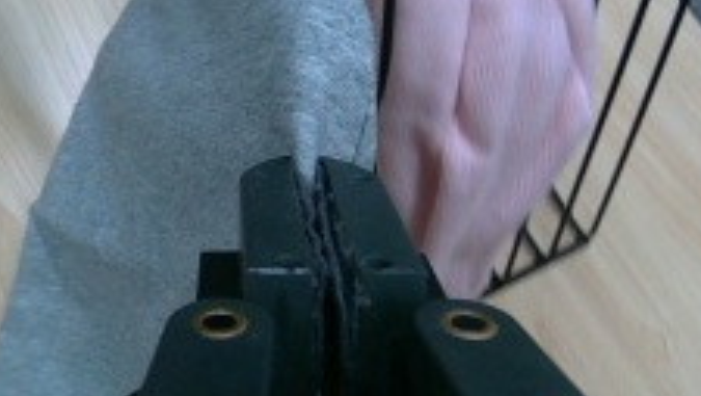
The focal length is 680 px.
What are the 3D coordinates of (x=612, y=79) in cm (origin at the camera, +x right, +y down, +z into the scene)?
(16.3, -7.6, 45.5)

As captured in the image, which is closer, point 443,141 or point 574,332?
point 443,141

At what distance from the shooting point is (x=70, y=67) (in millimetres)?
345

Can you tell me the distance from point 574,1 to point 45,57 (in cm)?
26.5

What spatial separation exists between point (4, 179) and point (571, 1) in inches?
10.27

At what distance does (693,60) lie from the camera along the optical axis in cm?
48.4

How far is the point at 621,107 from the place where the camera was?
1.474ft

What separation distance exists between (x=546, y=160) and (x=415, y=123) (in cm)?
5.4

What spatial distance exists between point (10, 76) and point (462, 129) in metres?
0.25

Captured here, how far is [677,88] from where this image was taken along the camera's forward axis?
1.540 ft

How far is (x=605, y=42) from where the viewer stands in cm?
46.7

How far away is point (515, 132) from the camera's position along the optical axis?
0.22 m

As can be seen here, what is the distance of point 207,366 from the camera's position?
62mm

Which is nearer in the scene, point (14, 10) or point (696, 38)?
point (14, 10)

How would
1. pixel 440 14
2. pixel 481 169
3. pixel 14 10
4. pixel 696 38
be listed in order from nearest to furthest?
pixel 440 14
pixel 481 169
pixel 14 10
pixel 696 38

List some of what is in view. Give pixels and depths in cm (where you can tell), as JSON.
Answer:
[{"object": "beanie", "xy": [197, 157]}, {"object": "pink hat", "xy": [493, 63], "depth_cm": 20.5}]

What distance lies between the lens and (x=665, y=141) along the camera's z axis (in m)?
0.45

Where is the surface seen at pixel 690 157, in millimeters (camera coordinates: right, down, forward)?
(206, -26, 450)
